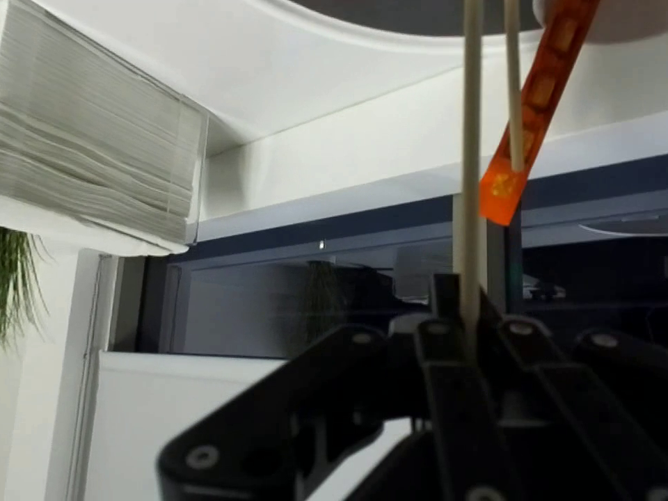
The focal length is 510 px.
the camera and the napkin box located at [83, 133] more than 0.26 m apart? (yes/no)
yes
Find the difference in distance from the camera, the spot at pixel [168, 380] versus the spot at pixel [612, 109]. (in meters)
approximately 0.543 m
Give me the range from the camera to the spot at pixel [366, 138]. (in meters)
approximately 0.603 m
